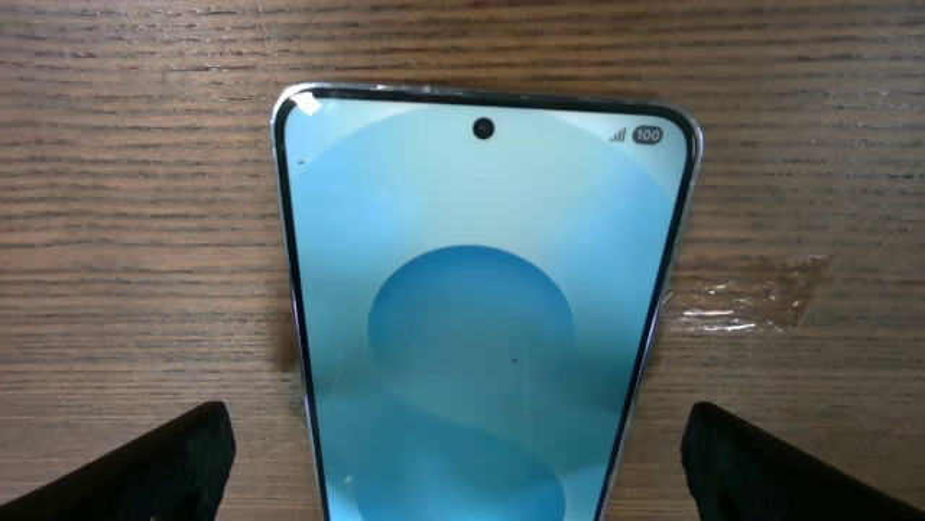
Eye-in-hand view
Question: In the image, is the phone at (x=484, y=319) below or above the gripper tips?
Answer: Above.

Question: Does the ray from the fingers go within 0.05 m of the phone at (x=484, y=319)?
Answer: Yes.

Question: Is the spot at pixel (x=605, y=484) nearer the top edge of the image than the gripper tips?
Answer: No.

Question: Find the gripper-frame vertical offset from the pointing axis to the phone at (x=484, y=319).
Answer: Up 0.022 m.

